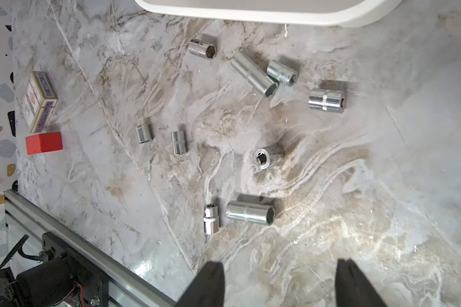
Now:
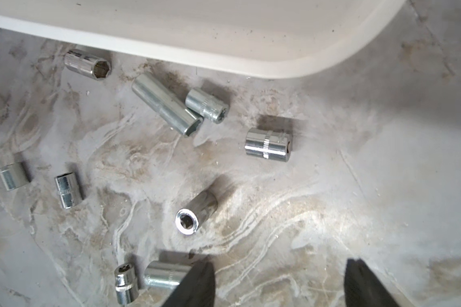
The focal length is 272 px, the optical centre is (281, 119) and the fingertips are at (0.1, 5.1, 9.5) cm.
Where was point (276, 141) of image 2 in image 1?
[332, 96]
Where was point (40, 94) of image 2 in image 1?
[167, 74]
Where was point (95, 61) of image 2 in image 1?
[207, 46]
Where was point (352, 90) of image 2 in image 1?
[396, 56]
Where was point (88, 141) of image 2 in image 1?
[195, 107]
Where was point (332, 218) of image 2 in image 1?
[378, 165]
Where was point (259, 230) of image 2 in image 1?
[317, 176]
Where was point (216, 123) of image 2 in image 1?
[288, 86]
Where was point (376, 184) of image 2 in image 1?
[417, 135]
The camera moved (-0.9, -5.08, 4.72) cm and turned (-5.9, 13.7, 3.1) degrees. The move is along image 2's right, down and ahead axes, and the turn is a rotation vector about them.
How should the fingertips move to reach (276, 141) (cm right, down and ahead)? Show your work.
Same point in image 1: (332, 96)
Lens distortion: small
Without the rotation = (332, 96) rotated by (5.9, -13.7, -3.1) degrees = (265, 67)
Shift in y = 67 - 141 = -74 px
Pixels from centre = 67 - 119 = -52 px
Depth = (focal length * move down - pixels from centre * move ahead) / shift = (272 * (-5.08) - (-52) * 4.72) / (-74) = (-1381.76 - (-245.44)) / (-74) = -1136.32 / (-74) = 15.4 cm
Right of the camera = (x - centre x) * depth / focal length = (276 - 281) * 15.4 / 272 = -0.3 cm
Down from the camera = (y - centre y) * depth / focal length = (141 - 119) * 15.4 / 272 = 1.2 cm
From the fingertips = (right, down, depth) - fingertips = (-0.3, 1.2, 15.4) - (0.1, 5.1, 9.5) = (-0.4, -3.9, 5.9) cm
Between the fingers? no
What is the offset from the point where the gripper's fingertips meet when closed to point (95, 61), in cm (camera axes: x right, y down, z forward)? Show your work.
Same point in image 1: (207, 46)
Lens distortion: small
Without the rotation = (207, 46) rotated by (5.9, -13.7, -3.1) degrees = (121, 12)
Shift in y = 12 - 61 = -49 px
Pixels from centre = 12 - 119 = -107 px
Depth = (focal length * move down - pixels from centre * move ahead) / shift = (272 * (-5.08) - (-107) * 4.72) / (-49) = (-1381.76 - (-505.04)) / (-49) = -876.72 / (-49) = 17.9 cm
Right of the camera: about -12.3 cm
Down from the camera: about -3.6 cm
From the fingertips = (right, down, depth) - fingertips = (-12.3, -3.6, 17.9) - (0.1, 5.1, 9.5) = (-12.4, -8.7, 8.4) cm
Between the fingers? no
